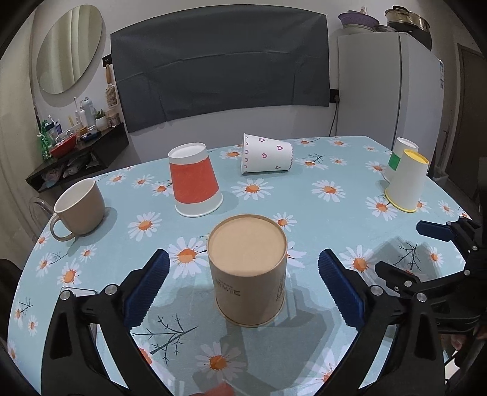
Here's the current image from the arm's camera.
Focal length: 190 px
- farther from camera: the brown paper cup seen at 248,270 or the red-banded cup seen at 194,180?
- The red-banded cup is the farther one.
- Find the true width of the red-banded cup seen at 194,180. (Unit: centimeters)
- Roughly 6.3 cm.
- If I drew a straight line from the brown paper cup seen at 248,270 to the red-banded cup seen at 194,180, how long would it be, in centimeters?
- Straight line: 17.0 cm.
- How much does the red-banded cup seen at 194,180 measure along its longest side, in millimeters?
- Around 106 mm long.
